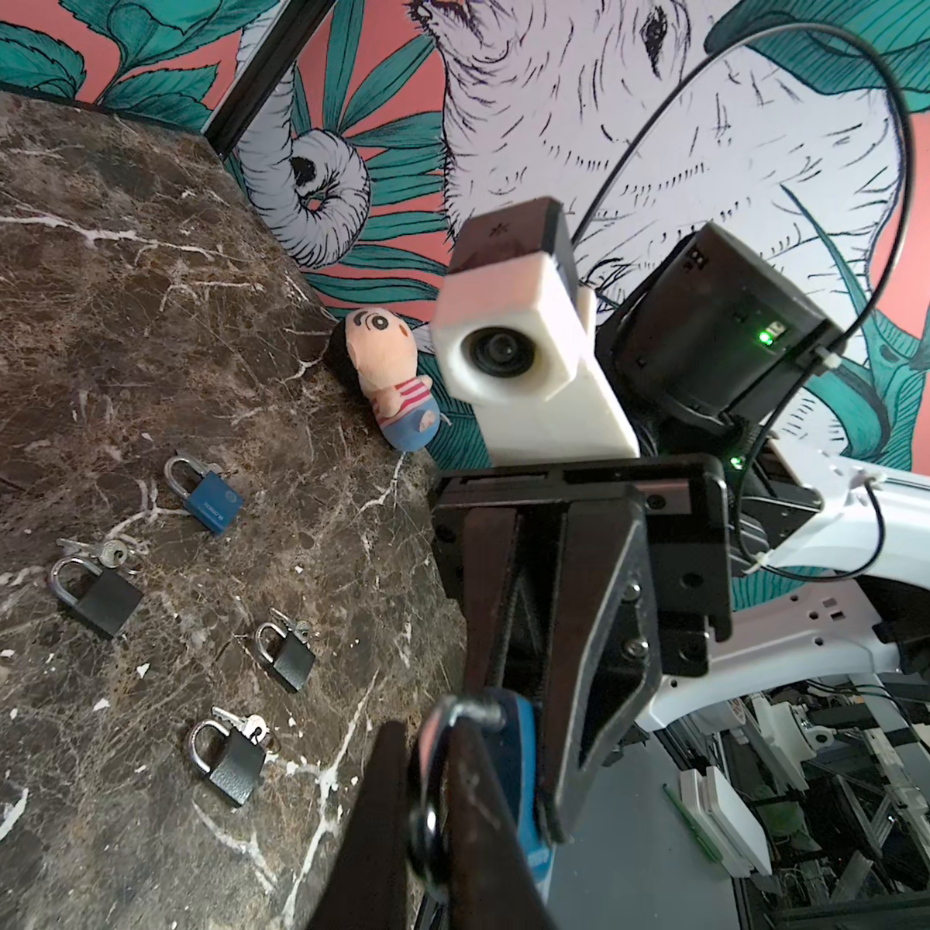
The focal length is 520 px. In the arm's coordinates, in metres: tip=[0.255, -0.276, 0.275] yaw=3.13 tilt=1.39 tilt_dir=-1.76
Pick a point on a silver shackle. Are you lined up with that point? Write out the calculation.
Silver shackle: pixel (459, 713)
Going straight down, the gripper lands at: (419, 750)
Offset right in the picture ≈ 0.000 m
Offset up in the picture ≈ 0.003 m
Picture right, in the arm's axes = (cos(yaw), sin(yaw)) = (cos(3.13), sin(3.13)) = (-1.000, 0.012)
Picture up, in the arm's axes = (-sin(yaw), cos(yaw)) = (-0.012, -1.000)
Move = offset right · picture right + offset up · picture up = 0.000 · (-1.000, 0.012) + 0.003 · (-0.012, -1.000) = (0.000, -0.003) m
New position = tip + move = (0.255, -0.276) + (0.000, -0.003) = (0.255, -0.279) m
Length of the move = √(0.000² + (-0.003)²) = 0.003 m
Lined up (within 0.02 m)? 0.003 < 0.02, so yes
